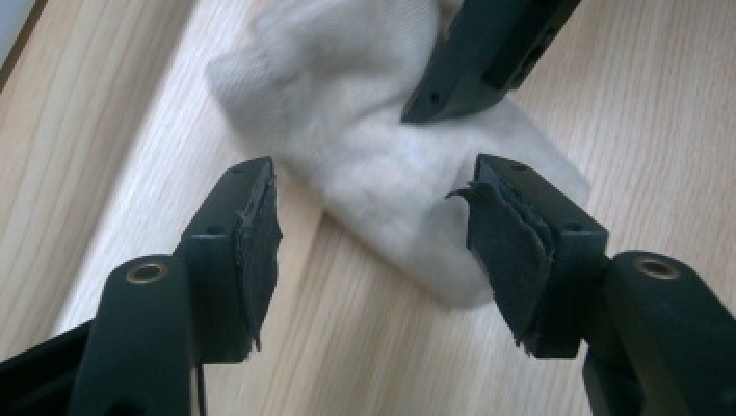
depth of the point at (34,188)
About 12.3 centimeters from the camera.
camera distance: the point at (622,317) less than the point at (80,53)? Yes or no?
yes
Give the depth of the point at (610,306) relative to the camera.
Its depth is about 6.9 centimeters.
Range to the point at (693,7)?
The depth is 14.5 centimeters.
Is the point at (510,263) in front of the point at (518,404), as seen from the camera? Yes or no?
yes
